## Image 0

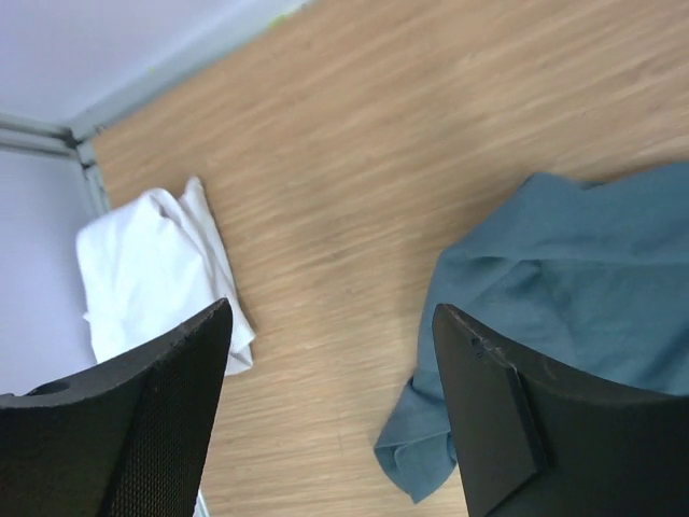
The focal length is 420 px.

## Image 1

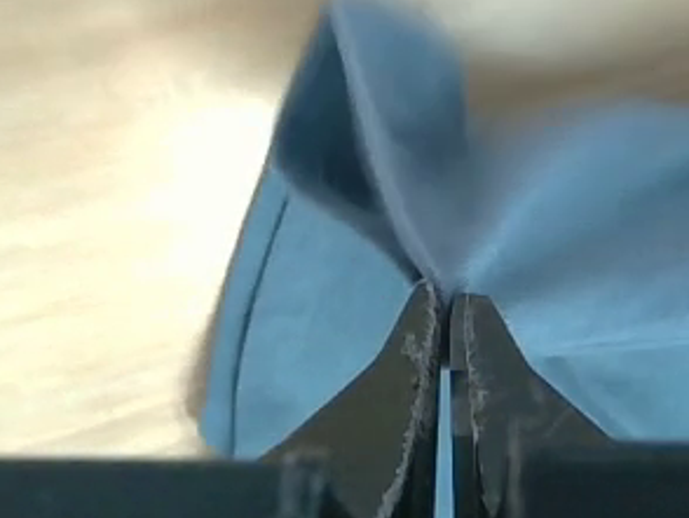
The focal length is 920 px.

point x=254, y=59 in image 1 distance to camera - 30.1 centimeters.
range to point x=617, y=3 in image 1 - 32.9 centimeters.
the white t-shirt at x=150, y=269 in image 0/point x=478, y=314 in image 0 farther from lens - The white t-shirt at x=150, y=269 in image 0.
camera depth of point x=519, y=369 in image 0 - 8.7 centimeters.
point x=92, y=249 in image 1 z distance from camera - 30.8 centimeters.
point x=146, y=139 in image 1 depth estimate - 30.0 centimeters.
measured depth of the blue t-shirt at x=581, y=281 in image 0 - 30.4 centimeters.
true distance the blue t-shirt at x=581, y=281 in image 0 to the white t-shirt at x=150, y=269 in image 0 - 37.1 centimeters.
